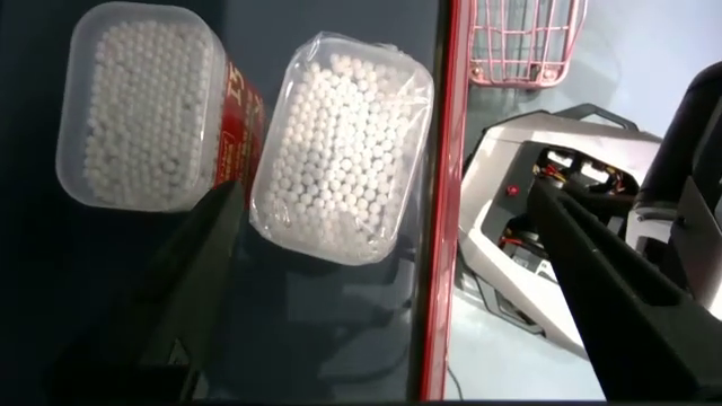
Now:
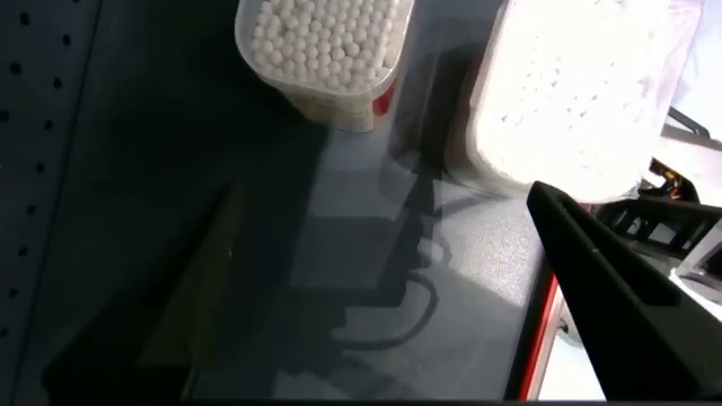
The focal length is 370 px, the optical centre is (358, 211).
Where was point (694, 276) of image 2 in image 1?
hidden
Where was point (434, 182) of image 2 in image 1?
hidden
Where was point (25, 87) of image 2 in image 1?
out of view
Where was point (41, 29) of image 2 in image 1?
out of view
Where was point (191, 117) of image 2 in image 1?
[82, 220]
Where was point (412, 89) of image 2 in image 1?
hidden
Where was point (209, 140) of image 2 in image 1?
[102, 238]
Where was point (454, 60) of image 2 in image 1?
hidden
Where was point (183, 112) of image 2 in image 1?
[74, 216]
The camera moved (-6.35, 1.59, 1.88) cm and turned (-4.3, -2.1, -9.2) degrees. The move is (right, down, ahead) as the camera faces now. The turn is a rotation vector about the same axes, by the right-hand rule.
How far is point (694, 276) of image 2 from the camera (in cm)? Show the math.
In image 1: hidden, so can't triangulate
Depth by eye ≈ 66.0 cm
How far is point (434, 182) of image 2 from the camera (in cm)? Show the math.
In image 1: hidden, so can't triangulate
Depth by eye ≈ 20.8 cm
